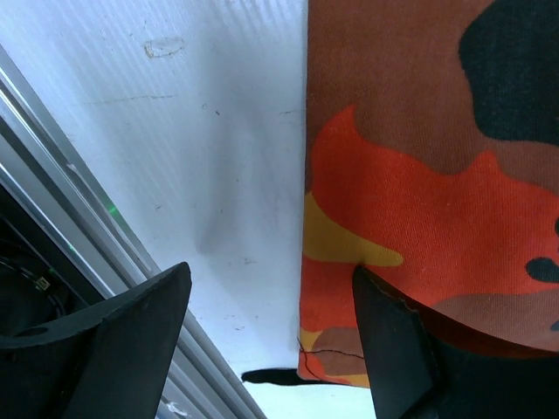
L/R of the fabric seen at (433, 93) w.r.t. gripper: right
